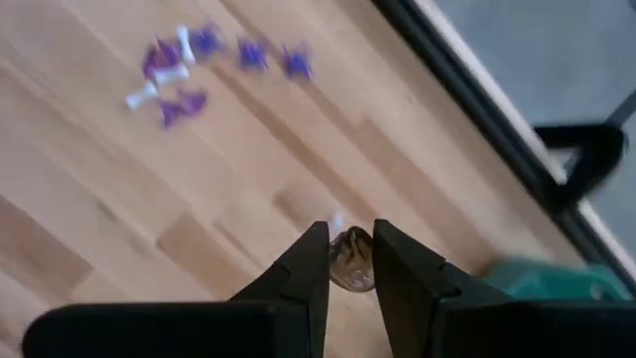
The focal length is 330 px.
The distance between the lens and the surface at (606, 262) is 32.6 cm.
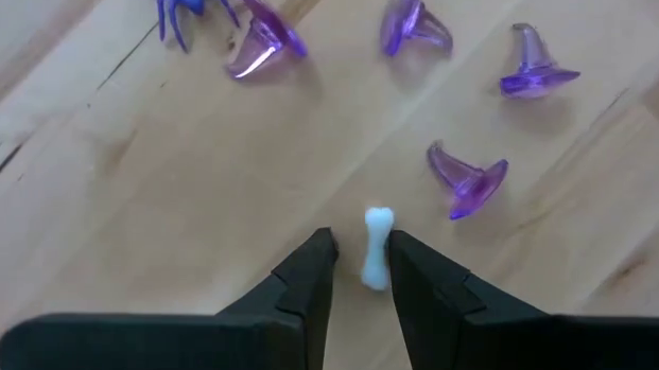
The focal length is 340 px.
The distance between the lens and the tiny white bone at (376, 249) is 11.0 cm.
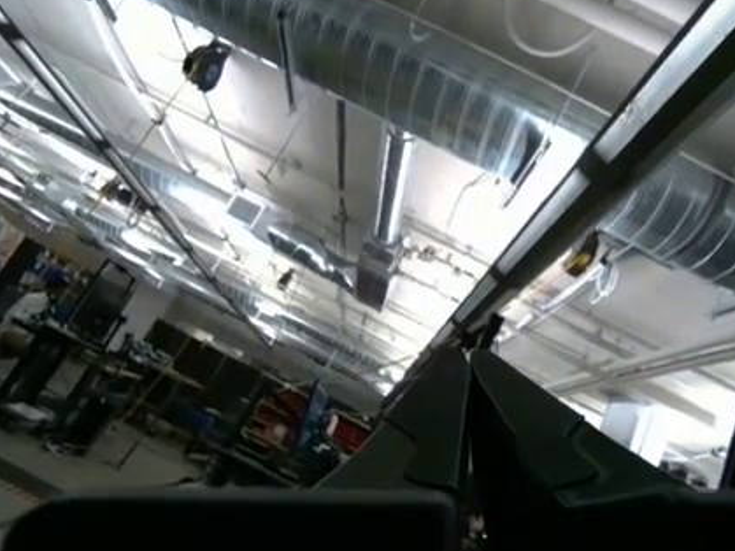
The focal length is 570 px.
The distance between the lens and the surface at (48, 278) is 557.1 cm.
